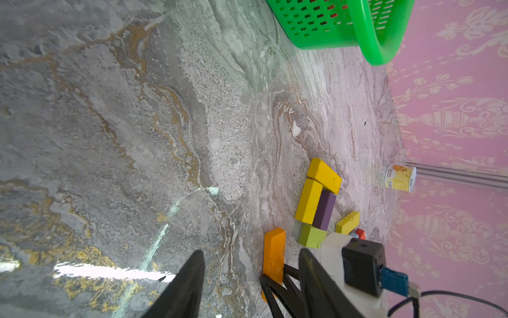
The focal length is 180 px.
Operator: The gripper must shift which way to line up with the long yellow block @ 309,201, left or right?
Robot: Hmm, right.
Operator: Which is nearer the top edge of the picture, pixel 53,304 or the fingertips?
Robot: The fingertips are nearer the top of the picture than pixel 53,304.
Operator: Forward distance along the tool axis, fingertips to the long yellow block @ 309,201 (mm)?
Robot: 147 millimeters forward.
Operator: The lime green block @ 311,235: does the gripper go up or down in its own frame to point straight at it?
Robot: In the tool frame, the vertical direction toward the lime green block @ 311,235 is down.
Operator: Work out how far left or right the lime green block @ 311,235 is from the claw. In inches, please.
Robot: 3.8 inches right or so.
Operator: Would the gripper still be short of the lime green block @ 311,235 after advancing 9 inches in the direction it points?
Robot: No.
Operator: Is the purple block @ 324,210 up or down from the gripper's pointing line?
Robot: In the tool frame, pointing straight at the purple block @ 324,210 requires the gripper to move down.
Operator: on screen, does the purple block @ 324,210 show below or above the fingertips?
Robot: In the shot, the purple block @ 324,210 is above the fingertips.
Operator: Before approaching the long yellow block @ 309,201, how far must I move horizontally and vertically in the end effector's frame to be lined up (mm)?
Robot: The in-plane displacement from the gripper axis to the long yellow block @ 309,201 amounts to 87 millimeters right and 88 millimeters down.
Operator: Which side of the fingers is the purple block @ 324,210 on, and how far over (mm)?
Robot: Roughly 124 millimeters right for the purple block @ 324,210.
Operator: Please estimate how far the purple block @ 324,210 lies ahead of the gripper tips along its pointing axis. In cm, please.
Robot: About 17.0 centimeters, forward only.
